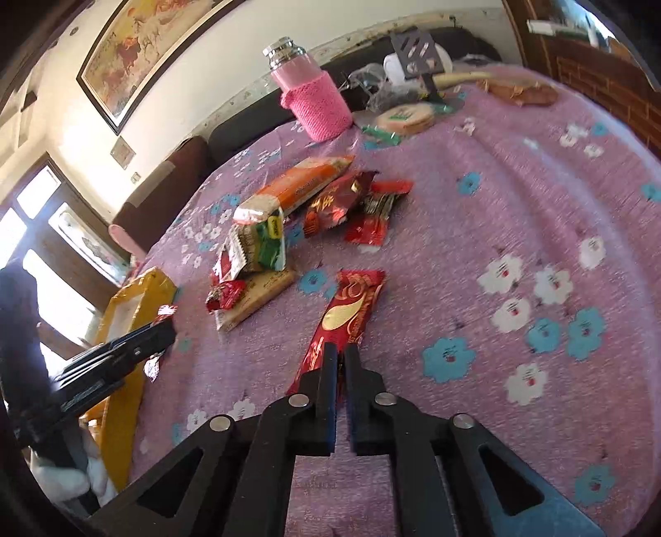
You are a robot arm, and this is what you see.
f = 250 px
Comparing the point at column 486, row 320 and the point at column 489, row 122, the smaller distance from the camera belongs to the point at column 486, row 320.
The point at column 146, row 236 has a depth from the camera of 113.4 cm.
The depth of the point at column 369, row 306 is 13.9 cm.
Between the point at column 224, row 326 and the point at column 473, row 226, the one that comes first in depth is the point at column 473, row 226.
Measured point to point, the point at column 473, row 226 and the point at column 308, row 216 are 12.6 cm apart.
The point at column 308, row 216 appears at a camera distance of 20.1 cm.
